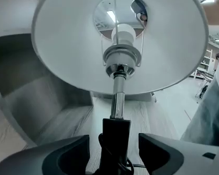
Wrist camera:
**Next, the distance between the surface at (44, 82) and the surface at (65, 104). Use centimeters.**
Best guess: 15.4 centimeters.

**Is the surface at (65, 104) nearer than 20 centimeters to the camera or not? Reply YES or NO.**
NO

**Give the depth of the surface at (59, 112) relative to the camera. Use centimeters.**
Roughly 32.3 centimeters.

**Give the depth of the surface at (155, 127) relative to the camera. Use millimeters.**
I'd say 231 millimeters.

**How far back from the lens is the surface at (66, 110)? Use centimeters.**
The surface at (66, 110) sits about 33.6 centimeters away.

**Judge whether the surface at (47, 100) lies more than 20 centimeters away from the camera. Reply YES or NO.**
YES

